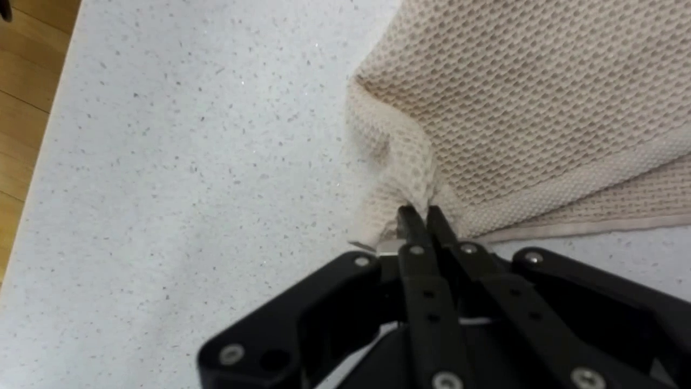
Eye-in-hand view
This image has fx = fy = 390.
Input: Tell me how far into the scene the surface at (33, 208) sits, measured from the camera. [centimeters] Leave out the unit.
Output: 26.1
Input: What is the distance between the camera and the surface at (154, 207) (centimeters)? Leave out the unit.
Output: 25.5
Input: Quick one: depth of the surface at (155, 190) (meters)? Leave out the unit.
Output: 0.253
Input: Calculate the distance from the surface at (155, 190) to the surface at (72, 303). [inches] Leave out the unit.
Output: 4.2
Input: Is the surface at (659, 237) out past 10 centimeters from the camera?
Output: yep
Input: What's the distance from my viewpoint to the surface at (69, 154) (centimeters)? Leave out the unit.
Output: 25.2
